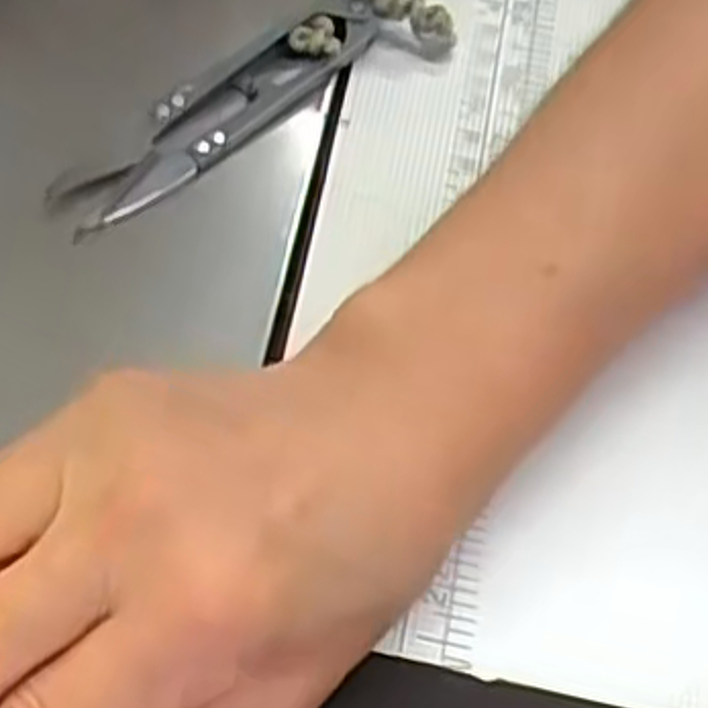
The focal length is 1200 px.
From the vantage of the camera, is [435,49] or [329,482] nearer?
[329,482]

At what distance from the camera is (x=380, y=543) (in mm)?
222

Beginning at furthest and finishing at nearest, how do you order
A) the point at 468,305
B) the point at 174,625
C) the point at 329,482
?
the point at 468,305
the point at 329,482
the point at 174,625

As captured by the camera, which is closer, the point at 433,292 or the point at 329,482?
the point at 329,482

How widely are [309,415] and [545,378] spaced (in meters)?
0.055

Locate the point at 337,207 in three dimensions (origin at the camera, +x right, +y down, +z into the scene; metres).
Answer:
(-0.004, -0.037, 0.314)

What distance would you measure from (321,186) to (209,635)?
0.157m

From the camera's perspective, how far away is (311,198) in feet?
1.052

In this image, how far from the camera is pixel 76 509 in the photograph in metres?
0.203

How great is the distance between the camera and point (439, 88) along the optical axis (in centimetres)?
33.7

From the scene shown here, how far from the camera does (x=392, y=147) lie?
0.322 m

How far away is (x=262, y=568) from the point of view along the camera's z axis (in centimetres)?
19.8

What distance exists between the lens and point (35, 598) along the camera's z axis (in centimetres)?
19.9

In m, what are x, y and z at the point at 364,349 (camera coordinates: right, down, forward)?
(0.002, -0.001, 0.245)

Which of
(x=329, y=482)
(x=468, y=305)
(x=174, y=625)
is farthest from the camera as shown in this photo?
(x=468, y=305)

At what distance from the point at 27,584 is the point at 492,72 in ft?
0.674

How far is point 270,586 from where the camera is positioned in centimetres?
19.8

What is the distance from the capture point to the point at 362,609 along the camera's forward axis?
0.214m

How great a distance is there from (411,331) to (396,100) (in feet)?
0.348

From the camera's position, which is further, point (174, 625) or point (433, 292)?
point (433, 292)

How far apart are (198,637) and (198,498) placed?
0.024 metres

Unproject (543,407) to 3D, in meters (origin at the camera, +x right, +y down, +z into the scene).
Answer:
(0.039, 0.011, 0.253)

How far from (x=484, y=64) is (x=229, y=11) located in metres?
0.076
